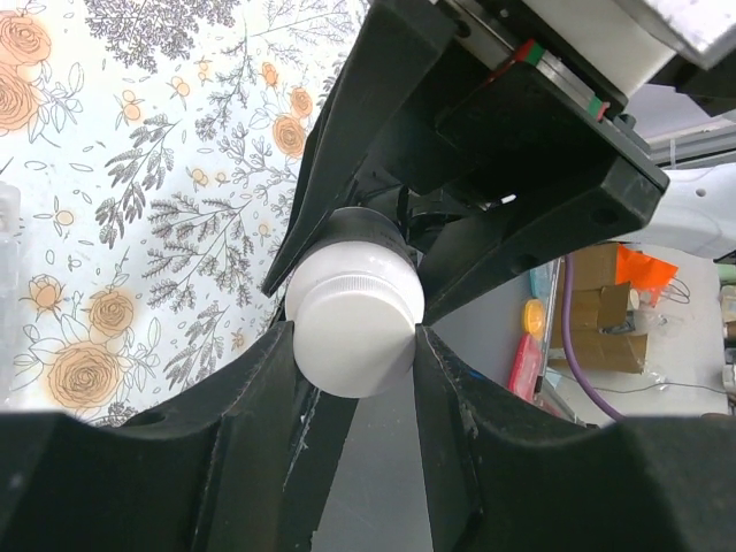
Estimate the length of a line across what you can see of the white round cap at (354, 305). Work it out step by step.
Actual size ≈ 5.2 cm
Edges: (354, 242), (354, 397)
Apparent size = 397 − 242 = 155 px
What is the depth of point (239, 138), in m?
0.374
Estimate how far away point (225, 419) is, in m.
0.073
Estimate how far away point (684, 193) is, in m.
0.345
